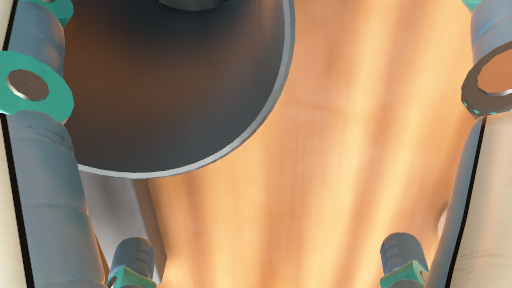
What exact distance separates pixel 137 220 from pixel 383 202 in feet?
0.52

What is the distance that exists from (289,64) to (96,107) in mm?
62

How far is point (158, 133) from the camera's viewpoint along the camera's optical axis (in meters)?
0.11

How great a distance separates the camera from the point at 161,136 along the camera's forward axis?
0.11 m

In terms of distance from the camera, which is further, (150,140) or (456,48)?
(456,48)

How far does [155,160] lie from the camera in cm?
10.1

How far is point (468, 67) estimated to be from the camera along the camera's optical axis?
0.673ft

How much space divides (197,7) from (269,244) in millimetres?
179

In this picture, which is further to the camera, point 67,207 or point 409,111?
point 409,111

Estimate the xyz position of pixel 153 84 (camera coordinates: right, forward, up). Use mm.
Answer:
(-33, 130, 19)

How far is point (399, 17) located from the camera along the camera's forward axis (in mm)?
190

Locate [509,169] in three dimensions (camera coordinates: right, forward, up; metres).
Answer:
(0.032, 0.050, -0.003)

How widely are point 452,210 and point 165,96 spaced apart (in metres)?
0.09

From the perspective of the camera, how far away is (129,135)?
0.11 meters

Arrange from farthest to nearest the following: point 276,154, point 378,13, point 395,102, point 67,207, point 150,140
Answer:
point 276,154 > point 395,102 > point 378,13 > point 150,140 > point 67,207

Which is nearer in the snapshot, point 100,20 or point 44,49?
point 44,49

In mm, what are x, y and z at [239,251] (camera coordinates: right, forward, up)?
(-12, 296, -80)

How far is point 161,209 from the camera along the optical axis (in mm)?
270

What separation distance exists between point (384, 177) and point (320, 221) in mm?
55

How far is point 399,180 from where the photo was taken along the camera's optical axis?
0.25 meters

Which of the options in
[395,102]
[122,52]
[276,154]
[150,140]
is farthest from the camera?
[276,154]

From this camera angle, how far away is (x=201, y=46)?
149 mm

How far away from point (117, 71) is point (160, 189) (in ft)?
0.46
